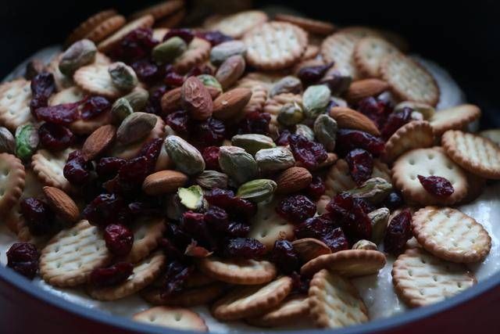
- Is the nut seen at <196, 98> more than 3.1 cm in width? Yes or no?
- No
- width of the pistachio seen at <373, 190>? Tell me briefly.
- The pistachio seen at <373, 190>: about 1 cm.
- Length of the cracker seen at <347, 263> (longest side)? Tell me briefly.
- 3 cm end to end.
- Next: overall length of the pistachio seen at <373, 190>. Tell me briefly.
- close to 2 cm
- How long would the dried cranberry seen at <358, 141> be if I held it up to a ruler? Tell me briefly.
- Best guess, 2 cm.
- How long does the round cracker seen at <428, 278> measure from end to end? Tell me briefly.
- I'd say 4 cm.
